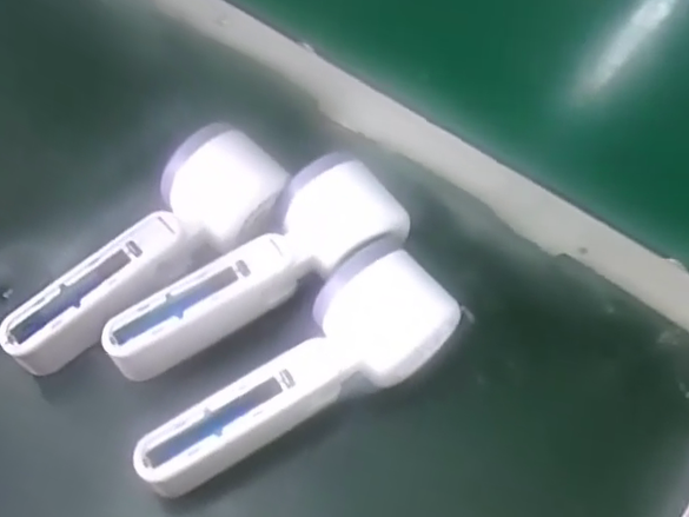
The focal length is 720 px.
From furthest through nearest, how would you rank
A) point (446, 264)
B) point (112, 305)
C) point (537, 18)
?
1. point (537, 18)
2. point (446, 264)
3. point (112, 305)

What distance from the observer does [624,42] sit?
64.6 cm

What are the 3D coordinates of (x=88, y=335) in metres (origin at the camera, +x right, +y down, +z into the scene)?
(-0.128, 0.038, 0.357)

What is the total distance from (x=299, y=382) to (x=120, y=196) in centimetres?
17.9

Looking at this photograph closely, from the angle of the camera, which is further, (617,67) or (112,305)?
(617,67)

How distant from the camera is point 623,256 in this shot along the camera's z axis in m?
0.433

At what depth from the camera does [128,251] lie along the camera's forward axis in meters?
0.358

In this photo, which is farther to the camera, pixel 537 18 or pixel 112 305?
pixel 537 18

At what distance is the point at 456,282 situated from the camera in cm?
40.1

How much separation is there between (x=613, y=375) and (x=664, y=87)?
0.367 metres

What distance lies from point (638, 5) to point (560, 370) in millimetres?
394

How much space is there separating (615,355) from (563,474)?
0.070 meters

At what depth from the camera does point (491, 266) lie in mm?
405

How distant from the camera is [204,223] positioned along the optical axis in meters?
0.373

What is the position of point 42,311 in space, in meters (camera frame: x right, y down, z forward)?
(-0.145, 0.026, 0.343)

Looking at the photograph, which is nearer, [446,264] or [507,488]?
[507,488]

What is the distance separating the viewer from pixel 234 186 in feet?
1.210

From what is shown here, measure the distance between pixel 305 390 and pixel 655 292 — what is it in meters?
0.218

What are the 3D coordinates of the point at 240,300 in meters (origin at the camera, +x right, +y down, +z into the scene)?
(-0.053, 0.021, 0.364)

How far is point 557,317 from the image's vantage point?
0.399 m

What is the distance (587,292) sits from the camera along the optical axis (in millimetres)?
403

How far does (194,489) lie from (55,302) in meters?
0.113

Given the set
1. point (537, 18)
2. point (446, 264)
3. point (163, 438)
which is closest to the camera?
point (163, 438)
